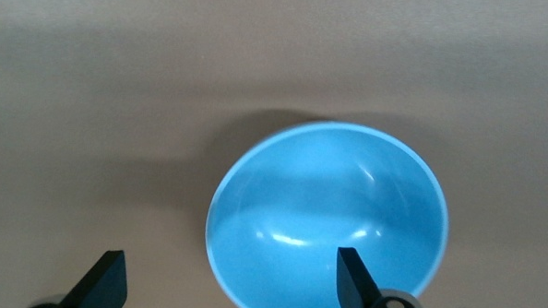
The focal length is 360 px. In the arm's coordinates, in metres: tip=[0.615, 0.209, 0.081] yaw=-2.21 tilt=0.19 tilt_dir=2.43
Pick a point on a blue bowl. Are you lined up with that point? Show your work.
Blue bowl: at (321, 186)
Going straight down, the gripper lands at: (240, 192)
Gap right in the picture: about 0.055 m
Gap up in the picture: about -0.007 m
Picture right, in the arm's axes = (cos(yaw), sin(yaw)) = (cos(-2.21), sin(-2.21)) = (-0.597, -0.803)
Picture up, in the arm's axes = (-sin(yaw), cos(yaw)) = (0.803, -0.597)
Move = gap right * picture right + gap up * picture up = 0.055 * (-0.597, -0.803) + (-0.007) * (0.803, -0.597) = (-0.038, -0.040) m
Target = tip + move = (0.615, 0.209) + (-0.038, -0.040) = (0.577, 0.169) m
Distance to move = sqrt((-0.038)^2 + (-0.040)^2) = 0.055 m
Lined up (within 0.02 m)? 0.055 >= 0.02, so no
